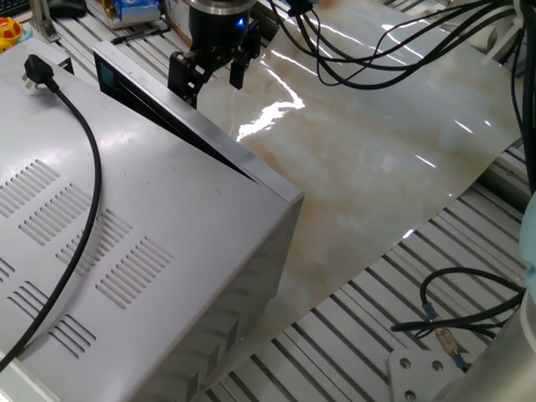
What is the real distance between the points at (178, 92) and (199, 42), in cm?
6.9
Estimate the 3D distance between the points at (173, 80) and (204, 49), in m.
0.058
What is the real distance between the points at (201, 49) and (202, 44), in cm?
0.7
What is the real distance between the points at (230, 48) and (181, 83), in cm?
8.1
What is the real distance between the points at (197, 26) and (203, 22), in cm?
1.4
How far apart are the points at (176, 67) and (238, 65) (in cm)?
12.2
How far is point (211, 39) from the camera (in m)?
0.630
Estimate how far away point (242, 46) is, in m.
0.734
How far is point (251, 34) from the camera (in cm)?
69.8
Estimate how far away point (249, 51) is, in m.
0.731
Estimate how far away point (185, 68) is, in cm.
64.3
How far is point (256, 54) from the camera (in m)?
0.729
